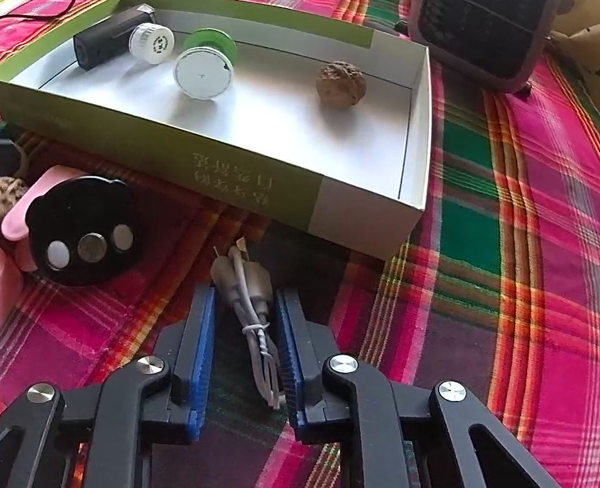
[request] How far from the spot at pixel x=308, y=31 is the spot at pixel x=385, y=200?
A. 158 mm
B. 342 mm
[reply] A.
[request] What distance is the spot at pixel x=339, y=187 from the camera at?
A. 263 mm
B. 122 mm
C. 570 mm
D. 1235 mm
[reply] B.
[request] I need to know: is the spot at pixel x=385, y=200 over 50 mm from the camera?
A. Yes
B. No
[reply] A.
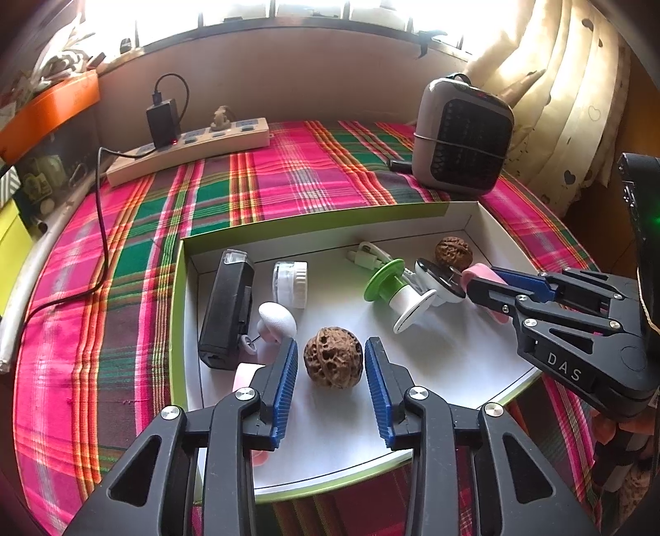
[request] How far from the spot at pixel x=365, y=149 is the spot at pixel x=209, y=280?
A. 185 mm
B. 283 mm
C. 120 mm
[reply] B.
[request] What distance is the spot at pixel x=199, y=219 from the camera at?
A. 205 mm
B. 120 mm
C. 349 mm
D. 70 mm
[reply] A.
[request] I need to know: is the spot at pixel x=144, y=118 over 200 mm from the camera?
A. No
B. Yes
[reply] B.
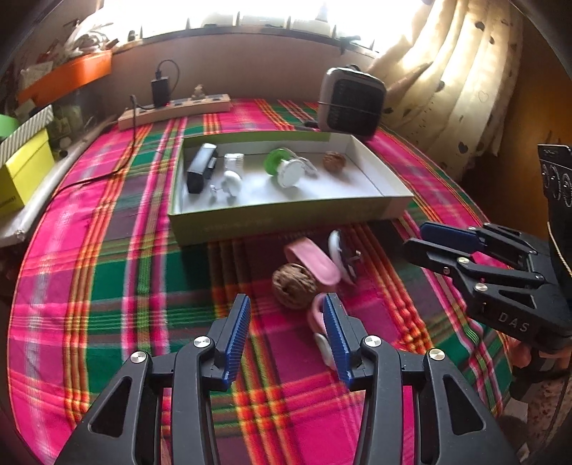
[request] How far from the spot at pixel x=440, y=266 is the spot at pixel x=382, y=328?
A. 66 mm
B. 40 mm
C. 111 mm
[reply] A.
[request] What distance is the spot at pixel x=440, y=169 from the camera at?
A. 392 mm
B. 848 mm
[reply] A.
[request] I need to know: is the spot at pixel x=440, y=266 over 80 mm from the camera?
A. Yes
B. No
[reply] A.
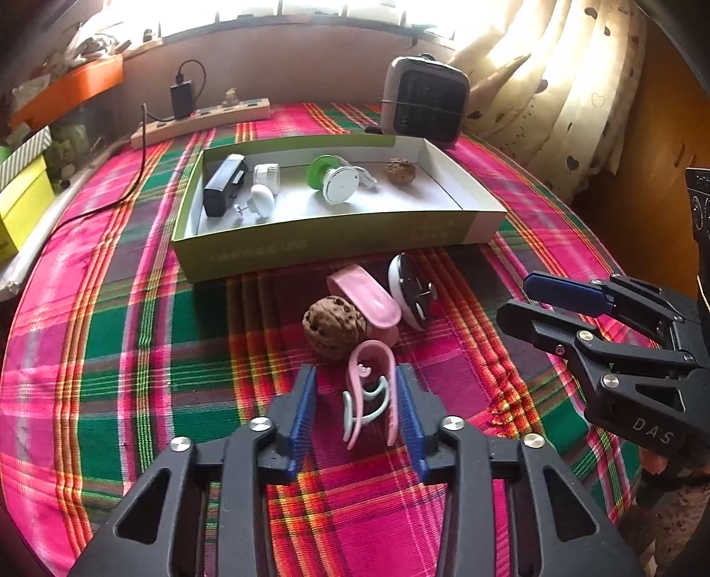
[request] How far from the spot at pixel x=425, y=224 is the spot at pixel x=574, y=274?
A. 195 mm
B. 93 mm
[reply] A.
[request] What distance is the spot at pixel x=241, y=158 from the camera at?
A. 206 mm
B. 752 mm
C. 107 mm
D. 393 mm
[reply] A.
[request] I need to know: is the spot at pixel x=324, y=290 over 100 mm from the camera?
A. Yes
B. No
[reply] A.
